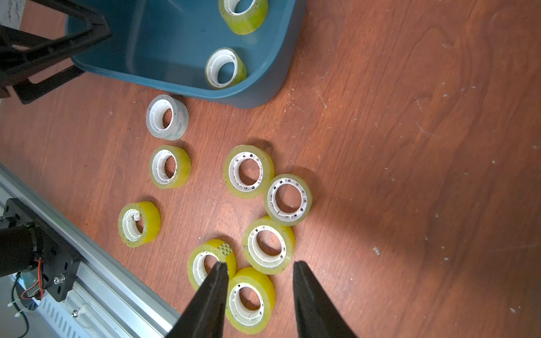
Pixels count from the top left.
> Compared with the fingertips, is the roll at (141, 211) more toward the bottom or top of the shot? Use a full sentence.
The roll at (141, 211) is nearer the top of the shot than the fingertips.
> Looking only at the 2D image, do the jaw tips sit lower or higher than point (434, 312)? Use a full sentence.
The jaw tips are higher in the 2D image.
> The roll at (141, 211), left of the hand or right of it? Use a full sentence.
To center on the roll at (141, 211), the arm must translate left.
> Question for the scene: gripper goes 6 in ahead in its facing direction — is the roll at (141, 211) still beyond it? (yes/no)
no
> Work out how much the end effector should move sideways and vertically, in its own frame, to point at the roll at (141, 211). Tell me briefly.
Move the gripper 5.6 in left and 2.1 in down.
